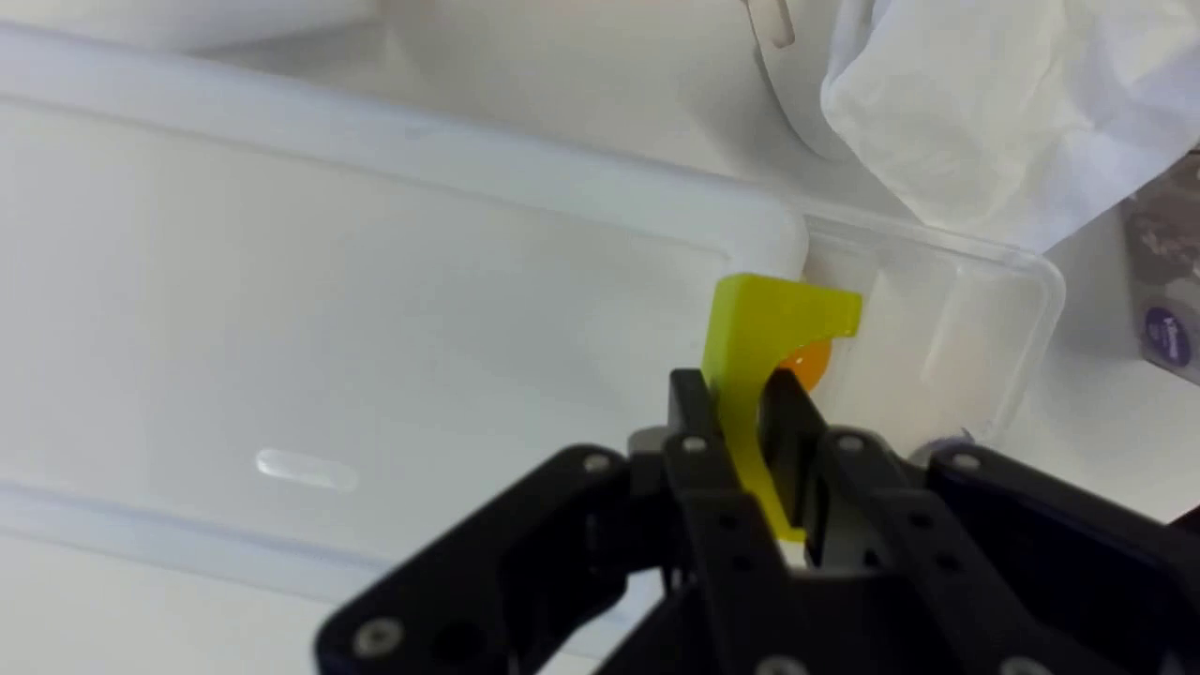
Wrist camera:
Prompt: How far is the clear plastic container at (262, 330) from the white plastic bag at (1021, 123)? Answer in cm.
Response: 30.6 cm

